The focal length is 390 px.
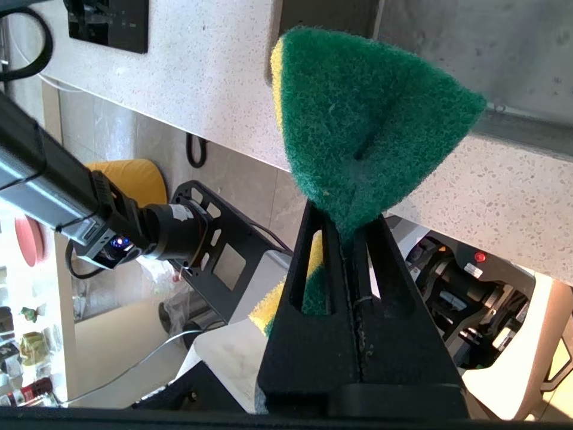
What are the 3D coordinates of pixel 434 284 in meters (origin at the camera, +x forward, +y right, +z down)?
(1.044, 0.408, 0.193)

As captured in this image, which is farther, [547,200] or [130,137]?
[130,137]

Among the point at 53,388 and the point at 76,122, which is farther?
the point at 76,122

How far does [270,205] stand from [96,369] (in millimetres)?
1064

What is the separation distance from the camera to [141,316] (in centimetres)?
213.0

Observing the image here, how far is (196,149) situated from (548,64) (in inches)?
73.83

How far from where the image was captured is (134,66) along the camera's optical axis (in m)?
0.707

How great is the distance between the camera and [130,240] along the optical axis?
0.524 m

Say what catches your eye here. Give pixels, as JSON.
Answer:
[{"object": "flat rectangular yellow-and-green sponge", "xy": [364, 120]}]

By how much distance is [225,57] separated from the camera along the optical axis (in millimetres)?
542

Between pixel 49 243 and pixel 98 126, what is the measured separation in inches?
75.45

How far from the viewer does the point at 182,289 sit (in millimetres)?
2006

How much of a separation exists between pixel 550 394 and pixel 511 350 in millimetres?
356

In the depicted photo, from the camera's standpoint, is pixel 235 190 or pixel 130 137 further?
pixel 130 137

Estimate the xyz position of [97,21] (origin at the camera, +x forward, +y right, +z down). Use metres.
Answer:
(0.767, -0.370, -0.380)

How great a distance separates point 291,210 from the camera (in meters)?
1.717

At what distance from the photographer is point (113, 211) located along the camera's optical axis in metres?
0.487

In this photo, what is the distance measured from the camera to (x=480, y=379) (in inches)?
39.36
